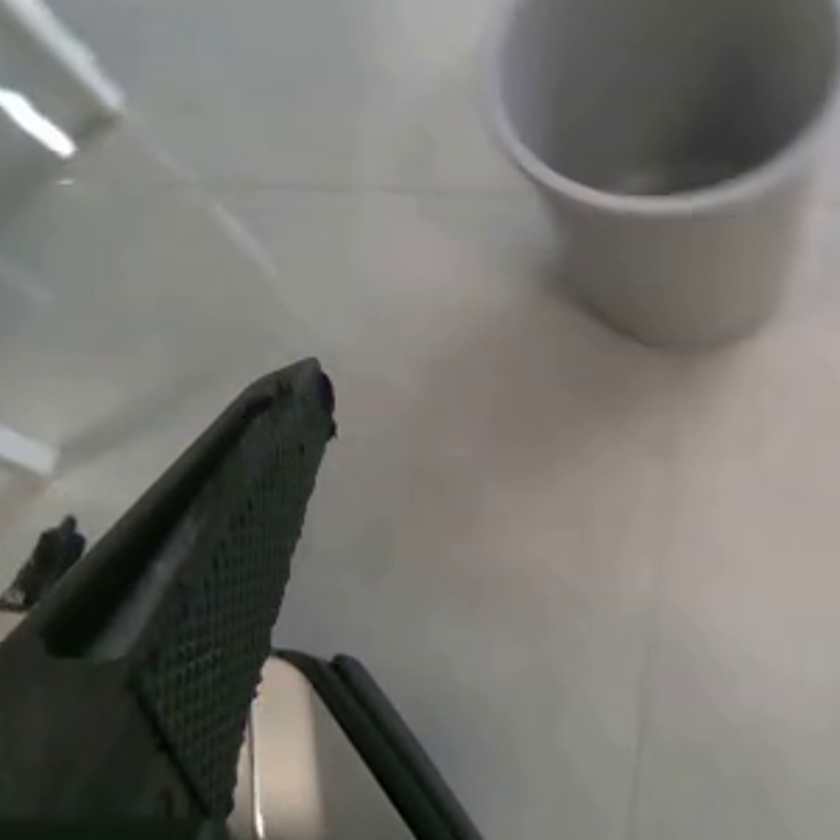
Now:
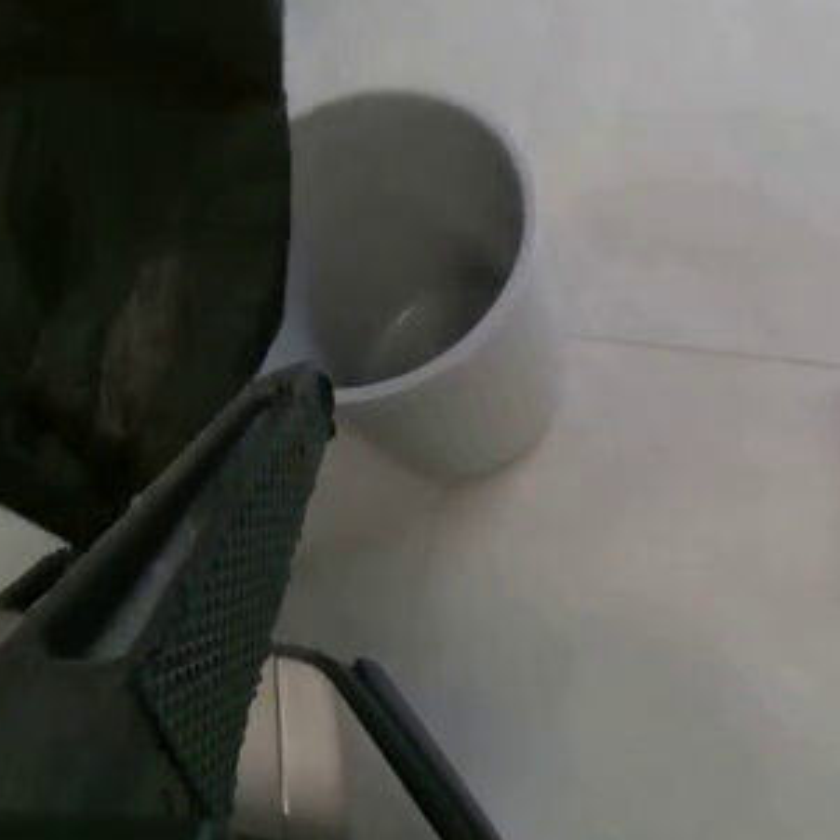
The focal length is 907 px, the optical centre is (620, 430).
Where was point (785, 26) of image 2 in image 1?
out of view
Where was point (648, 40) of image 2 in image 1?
out of view
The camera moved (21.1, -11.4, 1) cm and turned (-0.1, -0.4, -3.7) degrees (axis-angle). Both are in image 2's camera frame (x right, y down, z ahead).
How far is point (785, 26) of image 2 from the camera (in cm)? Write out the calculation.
Match in image 1: out of view, so can't triangulate
Depth ≈ 76.9 cm
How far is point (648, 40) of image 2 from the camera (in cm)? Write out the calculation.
Match in image 1: out of view, so can't triangulate
Depth ≈ 76.9 cm
